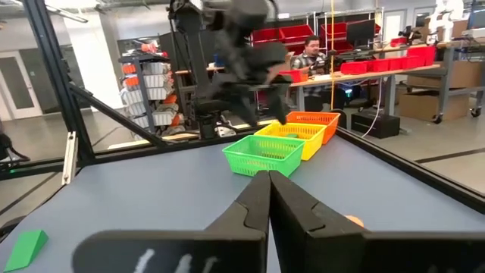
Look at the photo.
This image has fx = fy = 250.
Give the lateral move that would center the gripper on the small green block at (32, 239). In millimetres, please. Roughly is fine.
left: 323
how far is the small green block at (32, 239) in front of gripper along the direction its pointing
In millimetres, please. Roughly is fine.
187
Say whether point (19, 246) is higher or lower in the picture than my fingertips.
lower
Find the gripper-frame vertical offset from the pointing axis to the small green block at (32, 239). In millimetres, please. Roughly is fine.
down: 209
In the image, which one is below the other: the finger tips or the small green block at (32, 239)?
the small green block at (32, 239)
